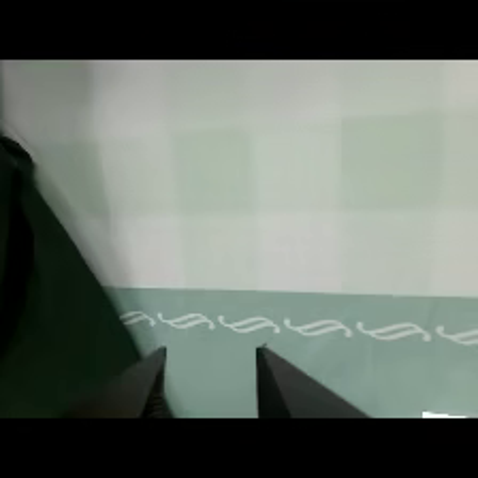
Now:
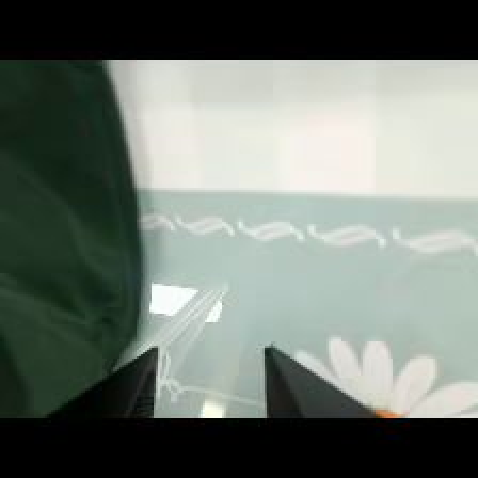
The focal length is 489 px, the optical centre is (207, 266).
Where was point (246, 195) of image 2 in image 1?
[226, 292]
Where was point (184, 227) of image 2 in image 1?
[165, 322]
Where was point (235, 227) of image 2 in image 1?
[215, 321]
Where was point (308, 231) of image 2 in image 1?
[282, 323]
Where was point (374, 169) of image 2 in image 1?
[338, 270]
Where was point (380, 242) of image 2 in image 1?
[346, 330]
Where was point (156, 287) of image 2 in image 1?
hidden
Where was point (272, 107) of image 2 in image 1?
[251, 220]
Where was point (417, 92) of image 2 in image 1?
[369, 212]
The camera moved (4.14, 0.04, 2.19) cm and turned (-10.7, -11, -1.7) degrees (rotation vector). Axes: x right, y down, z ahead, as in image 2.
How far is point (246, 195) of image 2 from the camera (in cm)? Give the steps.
Match in image 1: (226, 292)
Lens distortion: small
Without the rotation = (226, 292) rotated by (10.7, 11, 1.7) degrees = (323, 201)
Shift in x = 323 - 246 = 77 px
Pixels from centre = 323 - 207 = 116 px
Depth = (focal length · move right - pixels from centre · move ahead) / shift = (489 · 4.14 - 116 · 2.19) / 77 = (2024.46 - 254.04) / 77 = 1770.42 / 77 = 23.0 cm
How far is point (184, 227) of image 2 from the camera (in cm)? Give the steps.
Match in image 1: (165, 322)
Lens distortion: small
Without the rotation = (165, 322) rotated by (10.7, 11, 1.7) degrees = (259, 230)
Shift in x = 259 - 184 = 75 px
Pixels from centre = 259 - 207 = 52 px
Depth = (focal length · move right - pixels from centre · move ahead) / shift = (489 · 4.14 - 52 · 2.19) / 75 = (2024.46 - 113.88) / 75 = 1910.58 / 75 = 25.5 cm
